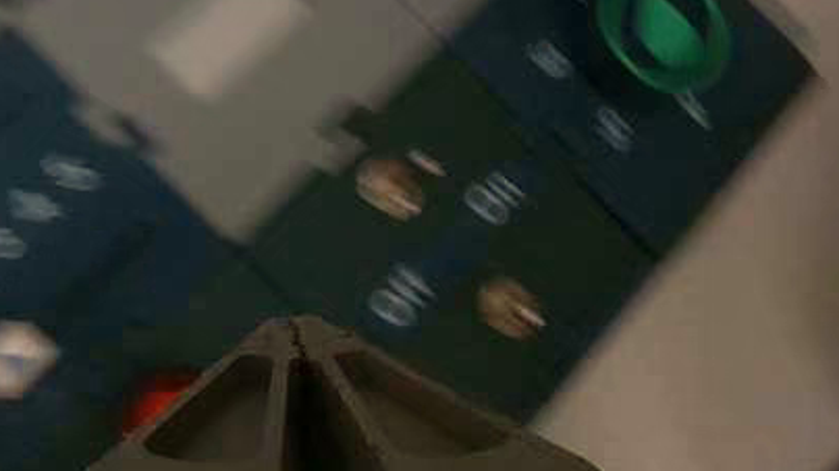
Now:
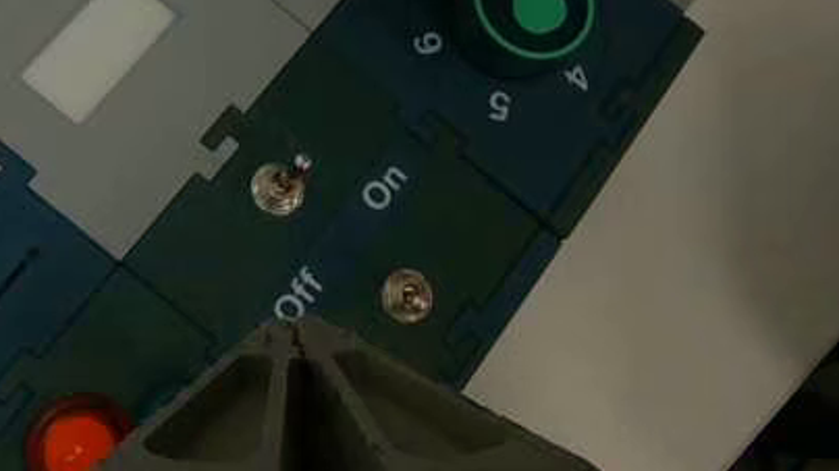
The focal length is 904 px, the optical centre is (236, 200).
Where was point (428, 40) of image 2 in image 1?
[553, 58]
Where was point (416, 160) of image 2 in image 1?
[529, 176]
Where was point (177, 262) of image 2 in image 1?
[290, 251]
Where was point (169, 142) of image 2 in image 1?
[289, 130]
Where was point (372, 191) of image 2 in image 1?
[484, 201]
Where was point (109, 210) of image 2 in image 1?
[225, 192]
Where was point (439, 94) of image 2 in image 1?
[559, 113]
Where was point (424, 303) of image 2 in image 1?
[532, 318]
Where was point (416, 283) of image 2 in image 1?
[518, 295]
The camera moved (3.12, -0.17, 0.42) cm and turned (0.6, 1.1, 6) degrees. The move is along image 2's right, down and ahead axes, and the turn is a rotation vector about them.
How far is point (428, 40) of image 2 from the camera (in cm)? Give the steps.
Match in image 1: (553, 58)
Lens distortion: small
Without the rotation = (553, 58) rotated by (-0.6, -1.1, -6) degrees = (517, 37)
Parallax in x = 517 - 428 = 89 px
Pixels from centre = 517 - 236 = 281 px
Depth = (focal length × move right - pixels from centre × move ahead) / parallax = (904 × 3.12 - 281 × 0.42) / 89 = (2820.48 - 118.02) / 89 = 2702.46 / 89 = 30.4 cm
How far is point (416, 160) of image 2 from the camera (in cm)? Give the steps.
Match in image 1: (529, 176)
Lens distortion: small
Without the rotation = (529, 176) rotated by (-0.6, -1.1, -6) degrees = (506, 156)
Parallax in x = 506 - 416 = 90 px
Pixels from centre = 506 - 236 = 270 px
Depth = (focal length × move right - pixels from centre × move ahead) / parallax = (904 × 3.12 - 270 × 0.42) / 90 = (2820.48 - 113.4) / 90 = 2707.08 / 90 = 30.1 cm
